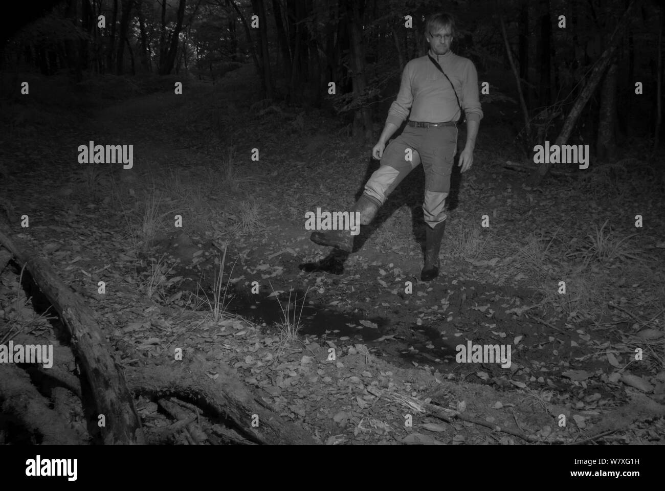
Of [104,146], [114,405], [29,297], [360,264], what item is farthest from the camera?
[104,146]

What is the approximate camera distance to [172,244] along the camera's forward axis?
22.0ft

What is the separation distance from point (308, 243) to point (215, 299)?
7.48ft

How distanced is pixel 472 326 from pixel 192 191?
18.5 feet

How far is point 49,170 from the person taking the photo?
343 inches

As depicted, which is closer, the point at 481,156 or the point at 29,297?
the point at 29,297

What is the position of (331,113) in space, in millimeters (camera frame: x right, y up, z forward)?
(-22, 3744, 13312)

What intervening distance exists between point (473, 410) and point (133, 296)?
3625 millimetres

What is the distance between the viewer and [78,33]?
41.0ft

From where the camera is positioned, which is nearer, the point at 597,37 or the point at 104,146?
the point at 597,37

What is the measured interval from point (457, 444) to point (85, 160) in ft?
30.2

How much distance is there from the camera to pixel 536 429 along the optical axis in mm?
3266

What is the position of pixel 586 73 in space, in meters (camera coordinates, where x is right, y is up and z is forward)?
(4.38, 2.95, 8.09)

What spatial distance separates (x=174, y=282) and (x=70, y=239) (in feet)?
5.56

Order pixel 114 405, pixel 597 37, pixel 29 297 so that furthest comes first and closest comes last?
pixel 597 37
pixel 29 297
pixel 114 405

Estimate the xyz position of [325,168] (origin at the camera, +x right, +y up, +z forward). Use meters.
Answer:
(-0.15, 1.64, 9.99)

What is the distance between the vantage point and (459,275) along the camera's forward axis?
577 cm

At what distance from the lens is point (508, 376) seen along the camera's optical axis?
13.0 ft

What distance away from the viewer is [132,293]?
518 cm

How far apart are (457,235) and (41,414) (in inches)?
207

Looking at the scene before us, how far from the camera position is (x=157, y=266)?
18.3 feet

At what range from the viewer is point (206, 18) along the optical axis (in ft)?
98.6

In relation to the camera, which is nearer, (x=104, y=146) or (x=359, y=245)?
(x=359, y=245)
